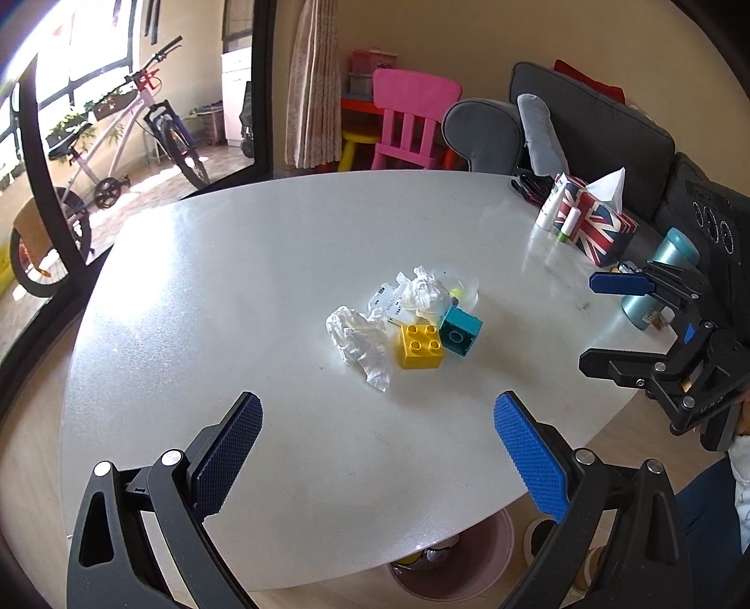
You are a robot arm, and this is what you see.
Is the crumpled tissue too wide to be grasped by fingers that can open only to 0.016 m?
(A) Yes (B) No
Answer: A
What 3D move in camera directions (left/right, up/down, forward/back) takes the crumpled tissue at pixel x=358, y=339 to the position of the yellow block at pixel x=419, y=345?
(A) left by 0.05 m, down by 0.01 m, forward by 0.01 m (B) right by 0.05 m, down by 0.01 m, forward by 0.01 m
Answer: B
